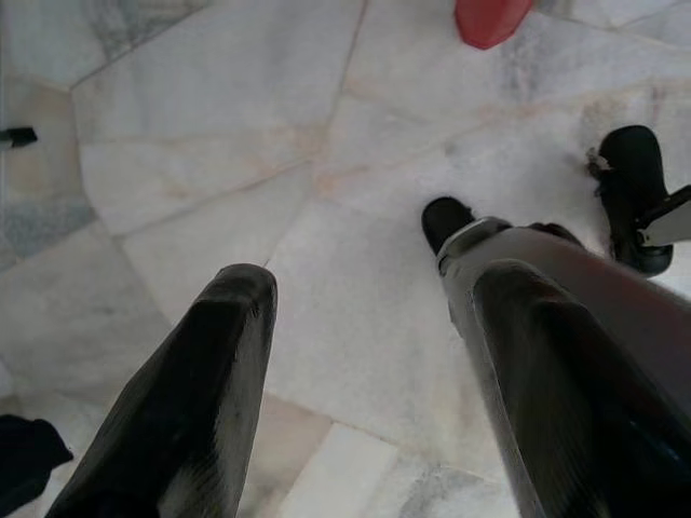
Operator: Roughly how far is the marble floor at [217, 141] from the spot at [305, 390] in the actual scene?
Robot: 15.2in
Operator: Roughly how far is the spot at [333, 250] from the spot at [12, 171] in the actual scene?
Robot: 20.4in
Operator: Roughly how far is the spot at [138, 78] from the spot at [175, 303] in the actual scene?
Robot: 13.1in
Operator: Roughly how far is the spot at [68, 114] from the spot at [286, 385] in the actual scene?
Robot: 20.5in
Operator: Let me know whether the marble floor at [217, 141] is farther from the camera than 10in.
Robot: yes
